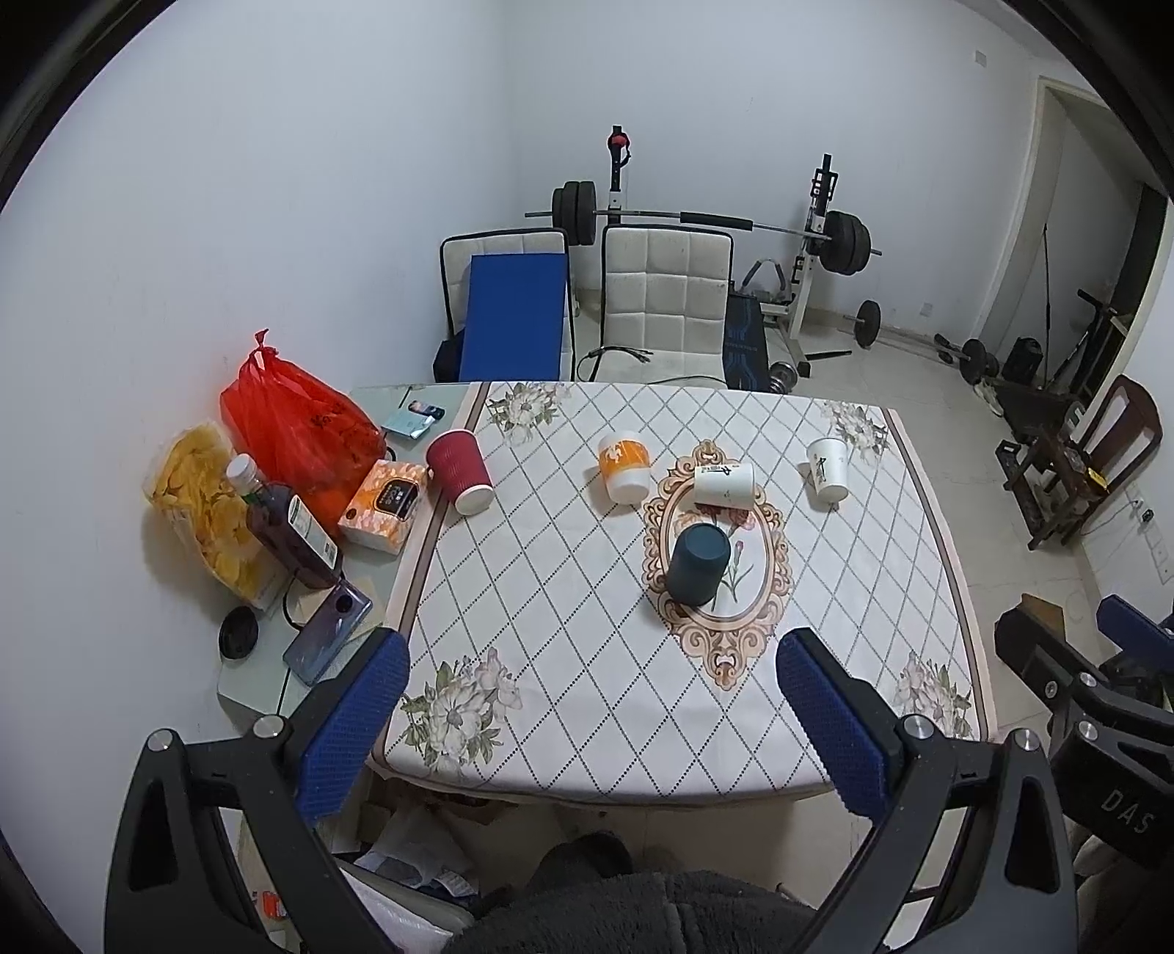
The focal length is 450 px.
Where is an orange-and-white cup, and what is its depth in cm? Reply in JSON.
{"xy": [624, 467], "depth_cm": 63.4}
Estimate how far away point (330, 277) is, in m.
0.733
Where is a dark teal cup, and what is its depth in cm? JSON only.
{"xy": [699, 563], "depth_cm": 49.8}
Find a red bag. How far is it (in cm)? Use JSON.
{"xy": [298, 430], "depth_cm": 56.7}
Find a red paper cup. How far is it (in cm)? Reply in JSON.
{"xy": [459, 470], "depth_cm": 63.7}
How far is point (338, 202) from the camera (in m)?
0.680
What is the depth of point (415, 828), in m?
0.798
